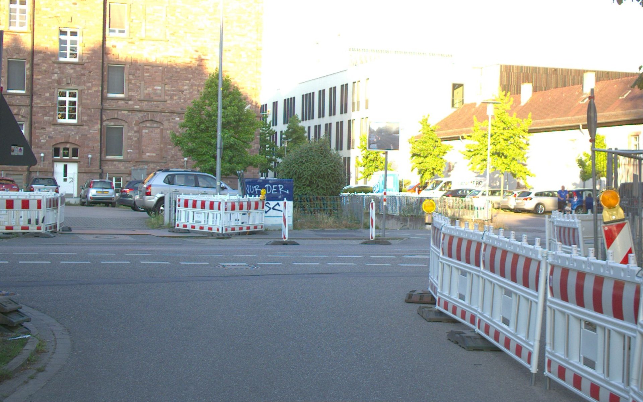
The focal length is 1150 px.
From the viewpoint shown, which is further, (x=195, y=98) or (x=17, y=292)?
(x=195, y=98)

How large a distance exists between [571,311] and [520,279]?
1.46 meters

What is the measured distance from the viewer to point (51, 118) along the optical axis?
69980 mm

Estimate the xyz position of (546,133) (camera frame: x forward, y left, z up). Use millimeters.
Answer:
(79356, -15728, 4339)

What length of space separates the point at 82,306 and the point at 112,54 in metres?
58.2

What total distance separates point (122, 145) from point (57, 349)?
62.0 m

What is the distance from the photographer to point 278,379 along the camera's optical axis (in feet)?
31.3

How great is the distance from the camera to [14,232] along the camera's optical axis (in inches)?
1183

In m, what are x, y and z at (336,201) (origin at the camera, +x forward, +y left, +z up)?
(39.61, -0.60, -0.15)

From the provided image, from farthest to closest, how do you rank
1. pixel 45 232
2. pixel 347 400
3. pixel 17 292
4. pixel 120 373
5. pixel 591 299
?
pixel 45 232
pixel 17 292
pixel 120 373
pixel 347 400
pixel 591 299

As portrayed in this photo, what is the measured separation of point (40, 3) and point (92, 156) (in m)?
9.80

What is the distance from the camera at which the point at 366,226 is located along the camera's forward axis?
3818 cm

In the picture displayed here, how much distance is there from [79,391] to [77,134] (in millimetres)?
62879

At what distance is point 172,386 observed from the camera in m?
9.19

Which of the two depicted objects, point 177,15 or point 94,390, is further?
point 177,15

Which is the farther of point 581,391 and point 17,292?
point 17,292

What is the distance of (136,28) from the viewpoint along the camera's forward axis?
72072 mm

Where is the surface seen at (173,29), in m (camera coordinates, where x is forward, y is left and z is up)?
(72.64, 9.25, 10.54)

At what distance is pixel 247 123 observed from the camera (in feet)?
219

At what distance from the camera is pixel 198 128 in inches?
2564

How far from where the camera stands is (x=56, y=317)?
13658 mm

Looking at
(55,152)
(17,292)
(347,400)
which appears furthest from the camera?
(55,152)

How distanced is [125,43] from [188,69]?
422cm
